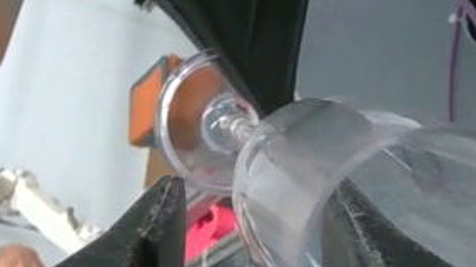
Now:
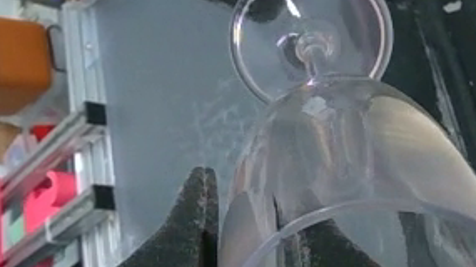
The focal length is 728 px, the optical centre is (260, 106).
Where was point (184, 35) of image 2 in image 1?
[347, 91]
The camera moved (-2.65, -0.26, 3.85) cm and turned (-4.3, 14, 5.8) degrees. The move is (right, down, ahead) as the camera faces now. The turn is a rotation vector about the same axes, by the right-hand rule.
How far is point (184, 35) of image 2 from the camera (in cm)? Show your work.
Match in image 1: (347, 91)
Lens distortion: small
With the camera's turn undone = (347, 91) rotated by (4.3, -14, -5.8) degrees = (164, 36)
Shift in x = 164 - 184 = -20 px
Pixels from centre = 164 - 260 = -96 px
Depth = (focal length * move right - pixels from centre * move ahead) / shift = (728 * (-2.65) - (-96) * 3.85) / (-20) = (-1929.2 - (-369.6)) / (-20) = -1559.6 / (-20) = 78.0 cm
